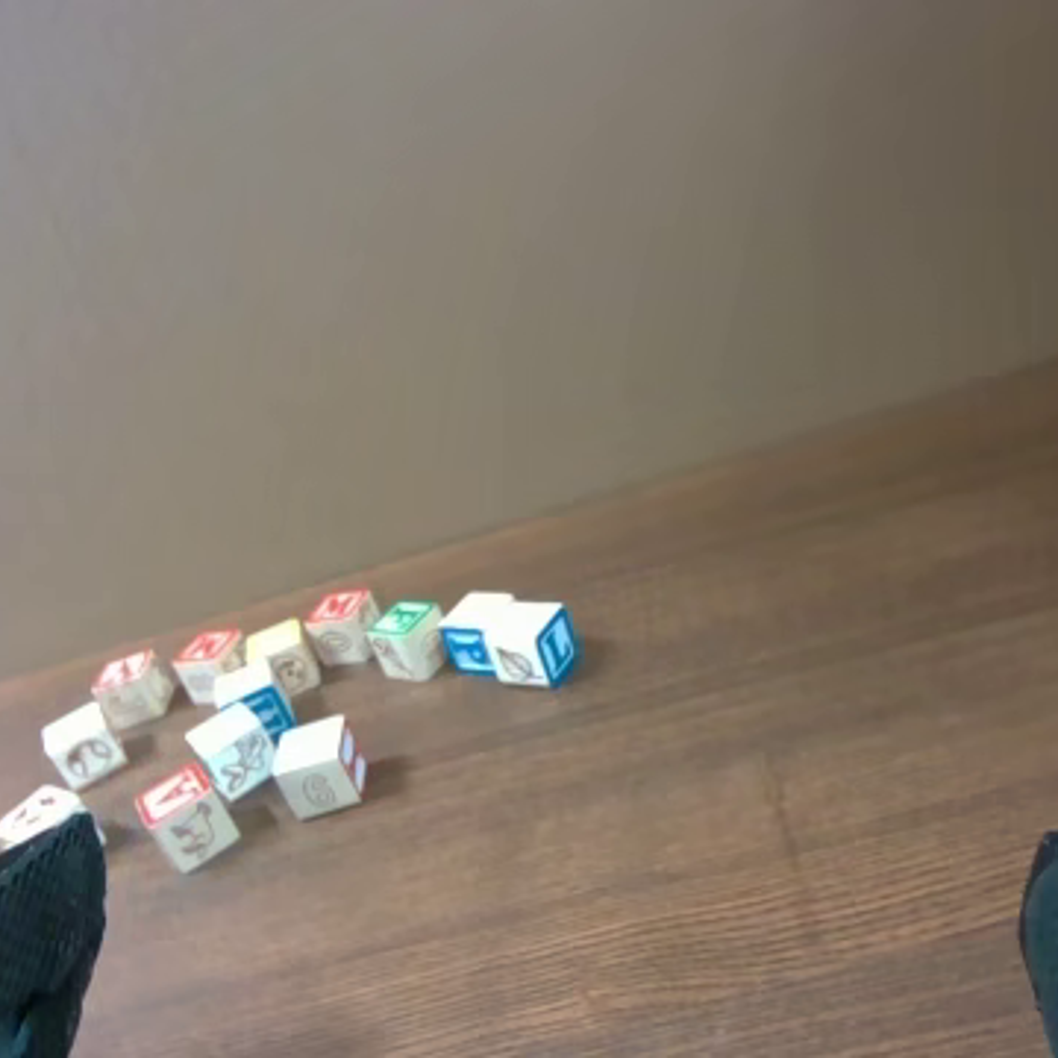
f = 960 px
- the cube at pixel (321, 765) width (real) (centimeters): 3.7
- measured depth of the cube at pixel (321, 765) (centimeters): 40.8
